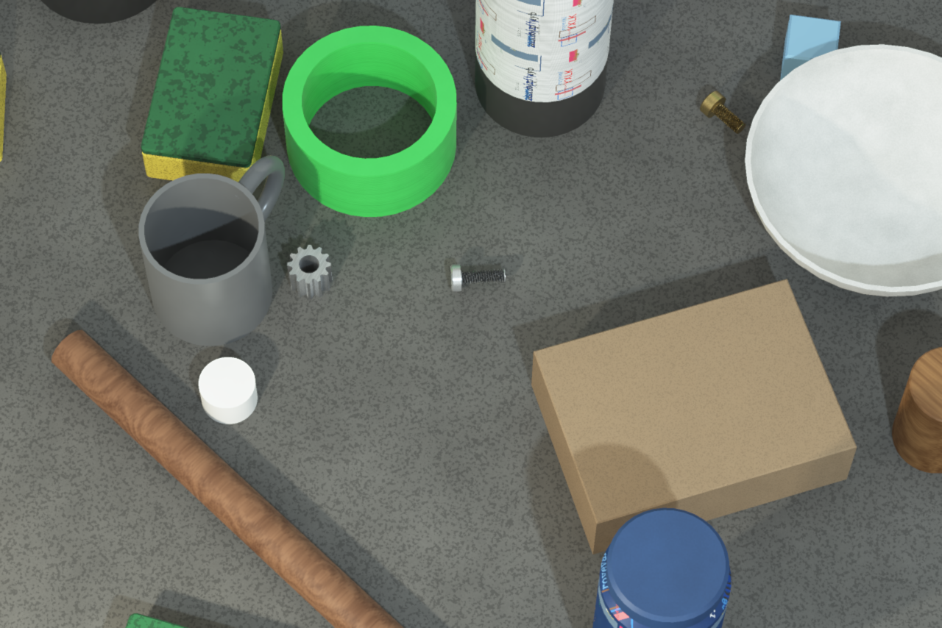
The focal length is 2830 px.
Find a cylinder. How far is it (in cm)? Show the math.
Pixel: (228, 390)
Edges: (223, 357), (233, 423)
Apparent size = sqrt((233 - 223)^2 + (423 - 357)^2) = 67 px
True size ≈ 3.6 cm
Distance = focal length * true size / apparent size = 2830 * 3.6 / 67 = 152.1 cm
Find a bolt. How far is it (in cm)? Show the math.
Pixel: (721, 111)
Edges: (705, 97), (740, 131)
Apparent size = sqrt((740 - 705)^2 + (131 - 97)^2) = 49 px
True size ≈ 2.8 cm
Distance = focal length * true size / apparent size = 2830 * 2.8 / 49 = 161.7 cm
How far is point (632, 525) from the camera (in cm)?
136.2
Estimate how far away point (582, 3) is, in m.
1.508
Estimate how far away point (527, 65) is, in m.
1.558
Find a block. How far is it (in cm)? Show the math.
Pixel: (808, 40)
Edges: (784, 47), (828, 52)
Apparent size = sqrt((828 - 784)^2 + (52 - 47)^2) = 44 px
True size ≈ 2.5 cm
Distance = focal length * true size / apparent size = 2830 * 2.5 / 44 = 160.8 cm
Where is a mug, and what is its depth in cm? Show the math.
Pixel: (208, 245)
Edges: (196, 344), (214, 174)
Apparent size = sqrt((214 - 196)^2 + (344 - 174)^2) = 171 px
True size ≈ 9.8 cm
Distance = focal length * true size / apparent size = 2830 * 9.8 / 171 = 162.2 cm
